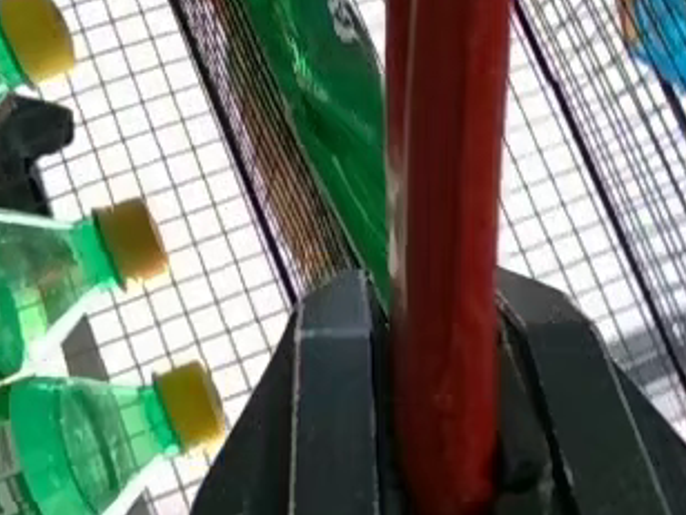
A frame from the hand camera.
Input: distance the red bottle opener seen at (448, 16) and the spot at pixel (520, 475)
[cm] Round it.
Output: 3 centimetres
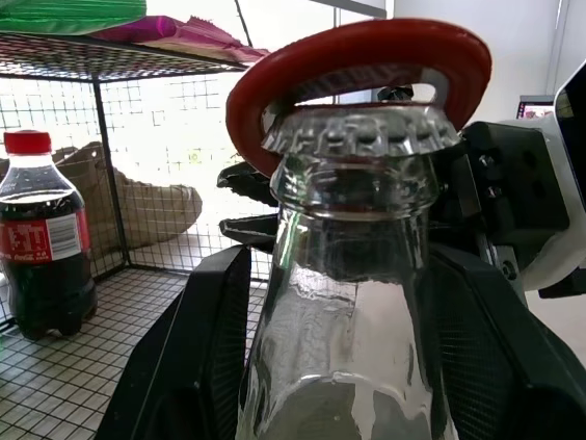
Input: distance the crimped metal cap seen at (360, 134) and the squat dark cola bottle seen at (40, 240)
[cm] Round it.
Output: 30 centimetres
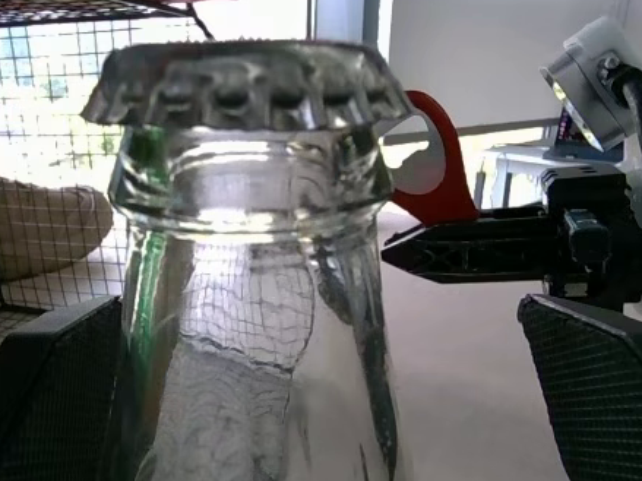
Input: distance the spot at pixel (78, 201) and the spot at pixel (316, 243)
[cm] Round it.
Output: 48 centimetres
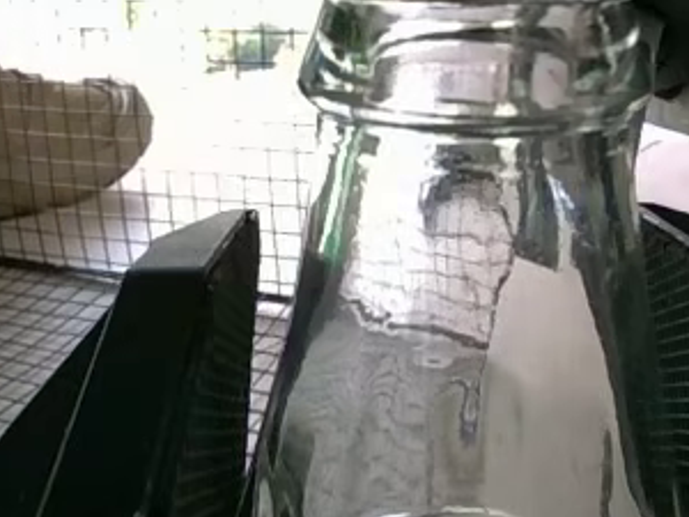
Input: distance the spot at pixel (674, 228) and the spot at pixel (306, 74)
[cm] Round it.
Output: 4 centimetres
